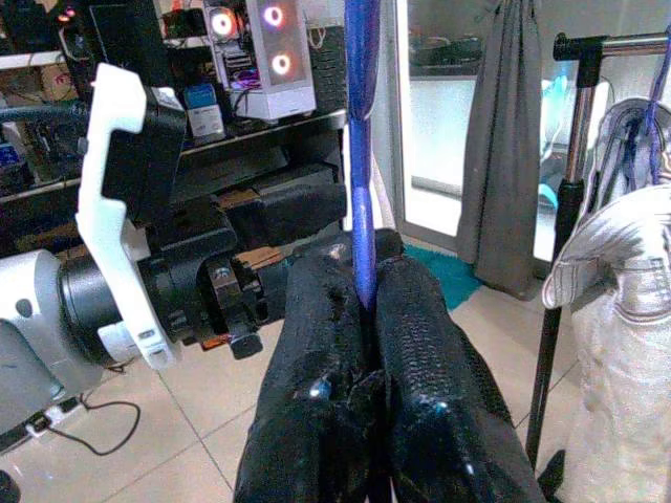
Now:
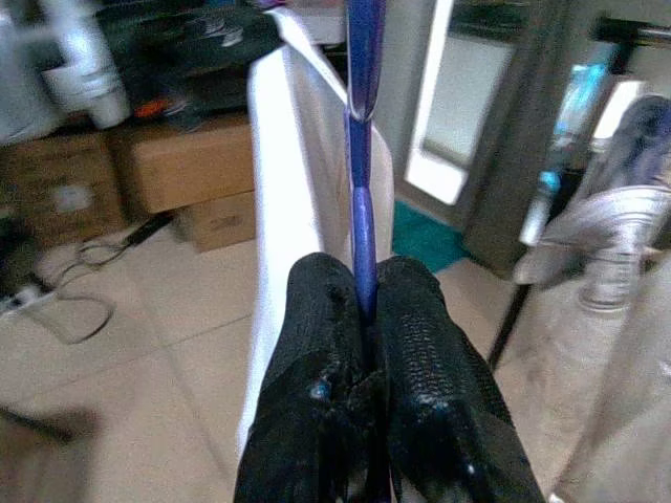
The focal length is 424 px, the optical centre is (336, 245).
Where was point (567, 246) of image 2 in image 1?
[590, 261]
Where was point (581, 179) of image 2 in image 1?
[583, 191]
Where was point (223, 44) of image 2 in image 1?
moved
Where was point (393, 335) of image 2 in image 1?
on the gripper
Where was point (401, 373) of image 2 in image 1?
on the gripper
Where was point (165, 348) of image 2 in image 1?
[198, 443]
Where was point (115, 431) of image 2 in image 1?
out of view
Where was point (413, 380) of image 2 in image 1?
on the gripper
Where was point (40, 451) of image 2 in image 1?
out of view
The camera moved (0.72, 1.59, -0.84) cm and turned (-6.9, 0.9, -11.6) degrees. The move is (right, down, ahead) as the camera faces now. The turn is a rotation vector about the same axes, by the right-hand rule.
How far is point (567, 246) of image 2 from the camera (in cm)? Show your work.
In image 1: (590, 261)
Lens distortion: small
Corrected for the turn = (590, 261) rotated by (6.9, -0.9, 11.6) degrees = (577, 260)
Shift in y = 260 - 246 = 14 px
Pixels from centre = 260 - 245 = 15 px
Depth = (focal length * move down - pixels from centre * move ahead) / shift = (424 * 1.59 - 15 * (-0.84)) / 14 = (674.16 - (-12.6)) / 14 = 686.76 / 14 = 49.1 cm
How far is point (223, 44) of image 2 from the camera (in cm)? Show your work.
In image 1: it moved, so can't triangulate
Depth: about 20.3 cm
